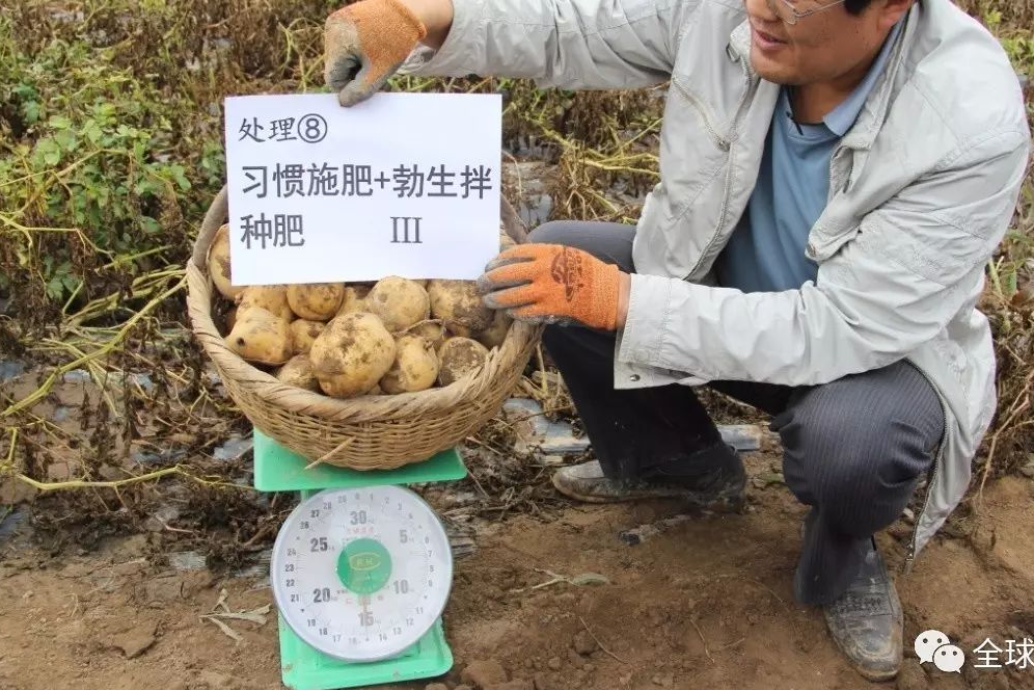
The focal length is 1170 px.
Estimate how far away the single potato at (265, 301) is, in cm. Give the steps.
Endpoints: (237, 312), (292, 312)
Real size ≈ 9.1 cm
Size in the image = 292 - 237 = 55 px
Depth = focal length * real size / size in the image = 1170 * 9.1 / 55 = 193.6 cm
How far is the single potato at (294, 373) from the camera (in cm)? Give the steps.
Endpoints: (276, 374), (313, 374)
Real size ≈ 5.9 cm
Size in the image = 313 - 276 = 37 px
Depth = focal length * real size / size in the image = 1170 * 5.9 / 37 = 186.6 cm
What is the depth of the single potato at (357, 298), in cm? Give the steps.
Endpoints: (337, 314), (373, 283)
Real size ≈ 7.9 cm
Size in the image = sqrt((373 - 337)^2 + (314 - 283)^2) = 48 px
Depth = focal length * real size / size in the image = 1170 * 7.9 / 48 = 192.6 cm
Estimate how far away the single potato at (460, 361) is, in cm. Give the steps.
Endpoints: (438, 357), (487, 357)
Real size ≈ 7.9 cm
Size in the image = 487 - 438 = 49 px
Depth = focal length * real size / size in the image = 1170 * 7.9 / 49 = 188.6 cm
